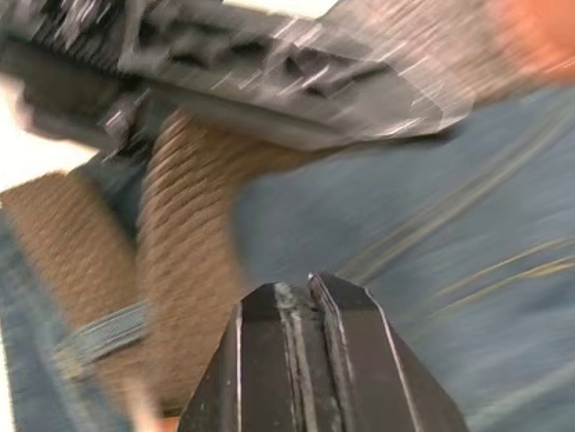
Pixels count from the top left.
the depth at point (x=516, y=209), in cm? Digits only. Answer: 21.4
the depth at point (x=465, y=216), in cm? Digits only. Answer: 21.7
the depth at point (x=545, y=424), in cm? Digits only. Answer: 17.6
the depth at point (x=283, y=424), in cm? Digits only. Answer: 5.9
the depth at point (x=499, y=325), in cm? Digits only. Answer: 19.8
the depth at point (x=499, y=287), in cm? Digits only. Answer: 20.4
